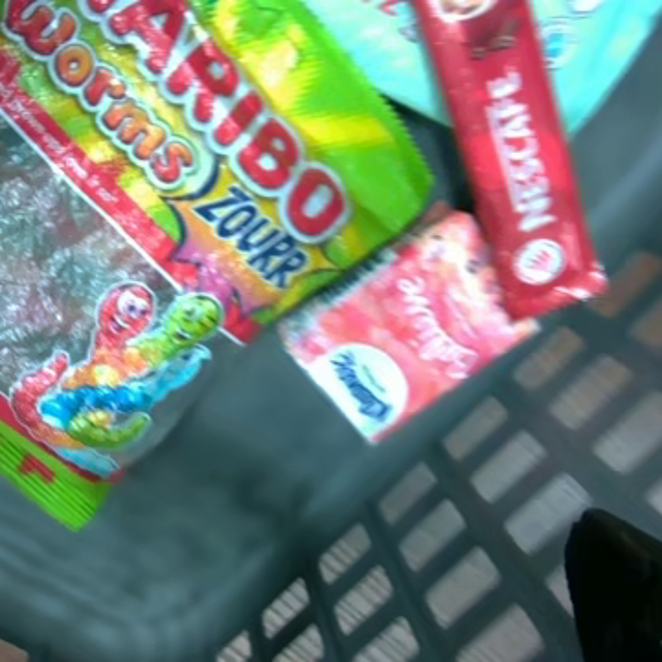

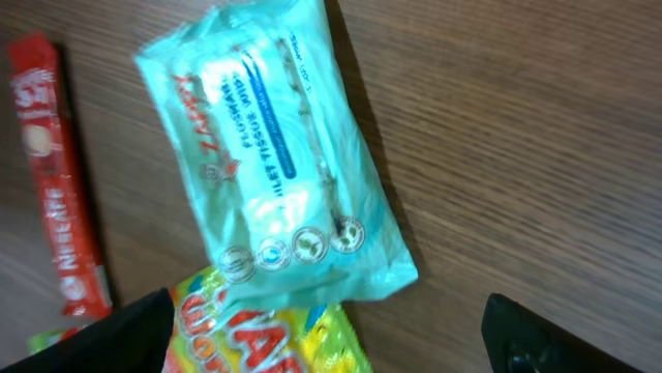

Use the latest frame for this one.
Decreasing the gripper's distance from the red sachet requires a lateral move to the left.
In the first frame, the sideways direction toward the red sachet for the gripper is right.
